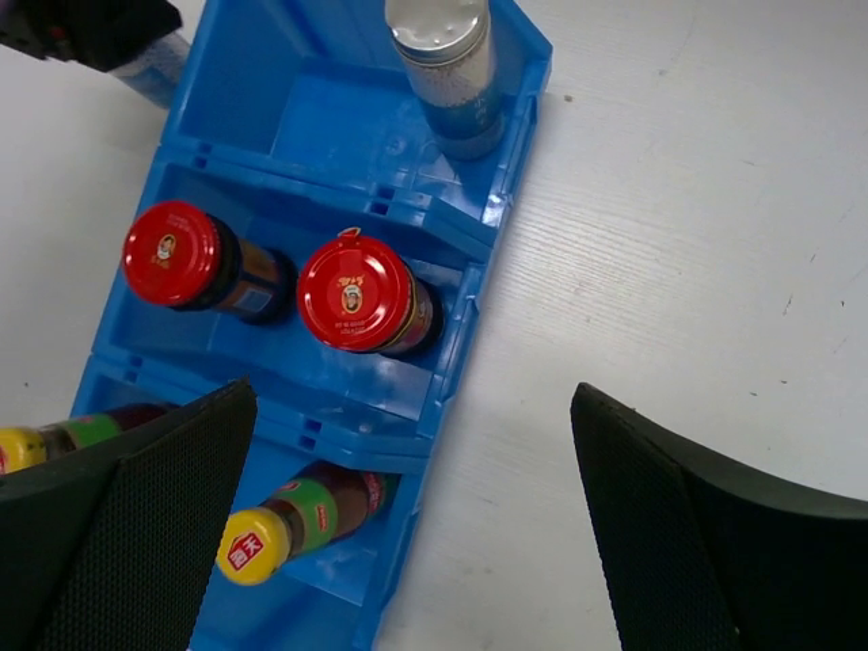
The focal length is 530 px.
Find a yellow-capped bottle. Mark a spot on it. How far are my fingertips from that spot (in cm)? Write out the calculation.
Where the fingertips would meet: pixel (411, 392), depth: about 14.9 cm
Yellow-capped bottle: pixel (330, 501), depth: about 29.7 cm
Forward = object depth - fingertip depth = 29.7 - 14.9 = 14.8 cm
Right of the fingertips: about -5.2 cm
Down from the fingertips: about 7.7 cm
Distance = sqrt(forward^2 + right^2 + down^2) = sqrt(14.8^2 + (-5.2)^2 + 7.7^2) = 17.5 cm
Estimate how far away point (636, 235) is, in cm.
40.7
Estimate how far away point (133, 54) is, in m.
0.37
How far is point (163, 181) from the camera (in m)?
0.37
